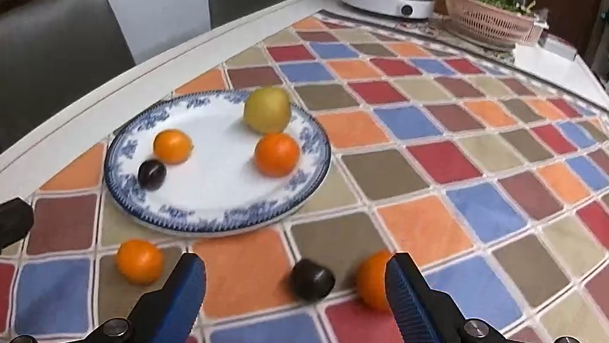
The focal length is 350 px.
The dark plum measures 3.0 cm across.
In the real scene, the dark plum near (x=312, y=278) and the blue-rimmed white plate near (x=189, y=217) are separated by 10.8 cm, point to point.
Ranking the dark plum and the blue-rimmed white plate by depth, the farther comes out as the blue-rimmed white plate.
